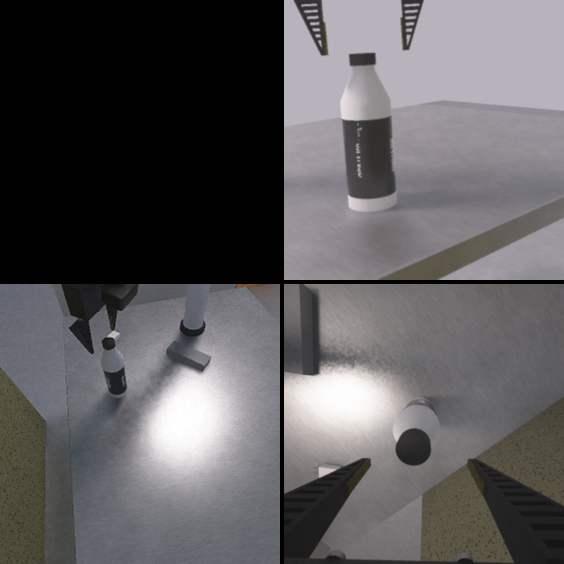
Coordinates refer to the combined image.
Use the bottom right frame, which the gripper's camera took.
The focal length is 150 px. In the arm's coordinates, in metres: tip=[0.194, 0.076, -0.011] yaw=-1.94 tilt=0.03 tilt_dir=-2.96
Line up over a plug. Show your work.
Plug: at (325, 469)
Going straight down, the gripper lands at: (418, 461)
Gap right in the picture ~ -0.206 m
Gap up in the picture ~ -0.108 m
Picture right, in the arm's axes = (cos(yaw), sin(yaw)) = (cos(-1.94), sin(-1.94)) = (-0.361, -0.933)
Picture up, in the arm's axes = (-sin(yaw), cos(yaw)) = (0.933, -0.361)
Move = gap right * picture right + gap up * picture up = -0.206 * (-0.361, -0.933) + (-0.108) * (0.933, -0.361) = (-0.026, 0.231) m
Goal = tip + move = (0.194, 0.076) + (-0.026, 0.231) = (0.168, 0.307) m
Distance to move = sqrt((-0.026)**2 + 0.231**2) = 0.232 m
Lined up to begin with (within 0.02 m)? 0.232 >= 0.02, so no
